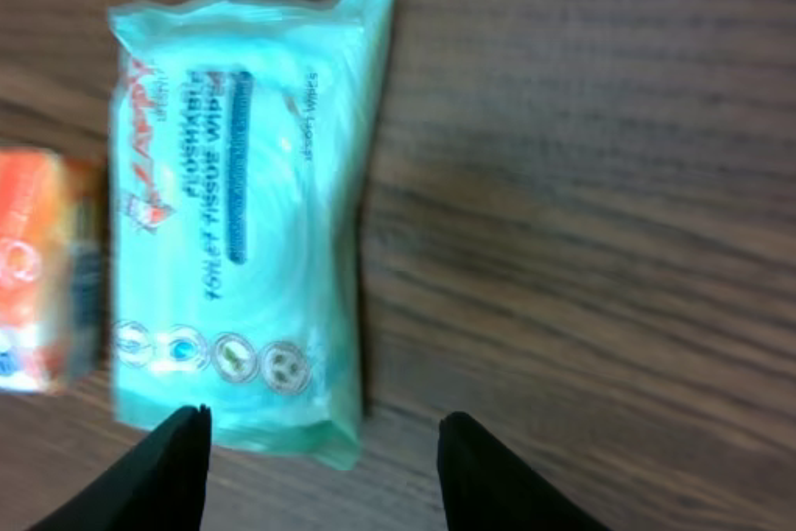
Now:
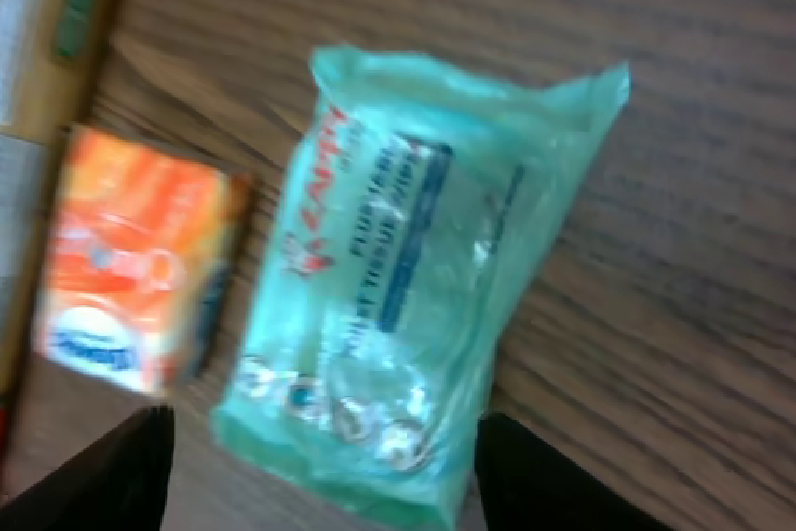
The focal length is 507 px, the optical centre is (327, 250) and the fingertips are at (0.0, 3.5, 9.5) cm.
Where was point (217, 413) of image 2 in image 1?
[114, 393]
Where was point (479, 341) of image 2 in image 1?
[317, 246]
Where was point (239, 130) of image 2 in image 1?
[81, 118]
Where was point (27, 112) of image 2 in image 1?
out of view
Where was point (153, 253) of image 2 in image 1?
[7, 247]
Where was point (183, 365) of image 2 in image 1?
[67, 354]
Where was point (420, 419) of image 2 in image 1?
[292, 337]
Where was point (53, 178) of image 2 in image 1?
out of view
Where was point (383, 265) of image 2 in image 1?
[218, 198]
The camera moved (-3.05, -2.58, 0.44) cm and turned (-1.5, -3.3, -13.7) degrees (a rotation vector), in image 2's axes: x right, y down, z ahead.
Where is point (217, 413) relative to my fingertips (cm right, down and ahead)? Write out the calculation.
Match in image 1: (114, 393)
Lens distortion: small
Without the rotation = (114, 393) rotated by (1.5, 3.3, 13.7) degrees = (123, 326)
Disparity in x = 123 - 217 = -94 px
Pixels from centre = 123 - 327 = -204 px
Depth = (focal length × move right - pixels from centre × move ahead) / disparity = (507 × (-3.05) - (-204) × 0.44) / (-94) = (-1546.35 - (-89.76)) / (-94) = -1456.59 / (-94) = 15.5 cm
Right of the camera = (x - centre x) × depth / focal length = (217 - 327) × 15.5 / 507 = -3.4 cm
Down from the camera = (y - centre y) × depth / focal length = (413 - 250) × 15.5 / 507 = 5.0 cm
Offset = (right, down, depth) - fingertips = (-3.4, 5.0, 15.5) - (0.0, 3.5, 9.5) = (-3.4, 1.5, 6.0) cm
Would closing now pinch that exact spot? no
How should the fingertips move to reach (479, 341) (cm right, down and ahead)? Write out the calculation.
Match in image 1: (317, 246)
Lens distortion: small
Without the rotation = (317, 246) rotated by (1.5, 3.3, 13.7) degrees = (349, 234)
Disparity in x = 349 - 479 = -130 px
Pixels from centre = 349 - 327 = 22 px
Depth = (focal length × move right - pixels from centre × move ahead) / disparity = (507 × (-3.05) - 22 × 0.44) / (-130) = (-1546.35 - 9.68) / (-130) = -1556.03 / (-130) = 12.0 cm
Right of the camera = (x - centre x) × depth / focal length = (479 - 327) × 12.0 / 507 = 3.6 cm
Down from the camera = (y - centre y) × depth / focal length = (341 - 250) × 12.0 / 507 = 2.2 cm
Offset = (right, down, depth) - fingertips = (3.6, 2.2, 12.0) - (0.0, 3.5, 9.5) = (3.6, -1.3, 2.5) cm
Would closing now pinch that exact spot? no
